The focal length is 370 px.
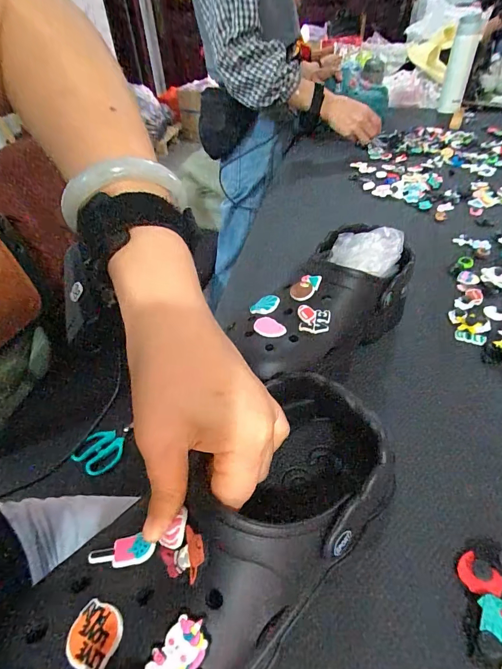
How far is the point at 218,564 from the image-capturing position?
0.555 feet

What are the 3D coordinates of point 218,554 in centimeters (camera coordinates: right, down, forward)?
(-1.5, 10.2, 17.0)

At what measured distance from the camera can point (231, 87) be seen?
79.7 cm

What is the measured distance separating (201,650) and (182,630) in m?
0.011

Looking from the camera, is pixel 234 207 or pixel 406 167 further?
pixel 234 207

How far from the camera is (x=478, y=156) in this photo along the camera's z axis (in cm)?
79.4

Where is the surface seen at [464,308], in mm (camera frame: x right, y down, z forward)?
(251, -31, 427)

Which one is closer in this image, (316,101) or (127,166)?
(127,166)

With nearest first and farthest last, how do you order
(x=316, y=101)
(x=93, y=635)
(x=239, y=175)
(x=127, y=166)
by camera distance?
(x=93, y=635), (x=127, y=166), (x=316, y=101), (x=239, y=175)

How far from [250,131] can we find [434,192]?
463 mm

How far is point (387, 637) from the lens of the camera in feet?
0.690

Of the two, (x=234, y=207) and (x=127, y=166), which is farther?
(x=234, y=207)

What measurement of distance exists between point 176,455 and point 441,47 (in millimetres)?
2071

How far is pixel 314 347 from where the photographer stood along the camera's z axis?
293 millimetres

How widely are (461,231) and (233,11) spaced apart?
577 mm

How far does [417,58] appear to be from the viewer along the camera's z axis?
1.673 m

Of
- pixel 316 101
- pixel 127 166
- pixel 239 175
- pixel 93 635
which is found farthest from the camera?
pixel 239 175

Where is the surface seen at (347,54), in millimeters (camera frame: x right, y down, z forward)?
(549, -1591, 2093)

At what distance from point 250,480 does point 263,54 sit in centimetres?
83.1

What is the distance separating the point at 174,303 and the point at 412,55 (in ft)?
7.106

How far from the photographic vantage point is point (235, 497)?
0.577 feet

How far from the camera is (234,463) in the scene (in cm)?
17.0

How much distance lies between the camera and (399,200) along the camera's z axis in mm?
662
